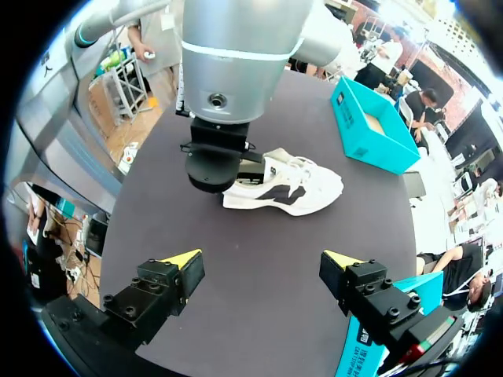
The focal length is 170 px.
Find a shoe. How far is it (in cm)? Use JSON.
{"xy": [291, 184], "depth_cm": 31.7}
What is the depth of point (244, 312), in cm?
27.2
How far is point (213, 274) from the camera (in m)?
0.297
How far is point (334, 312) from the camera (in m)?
0.288
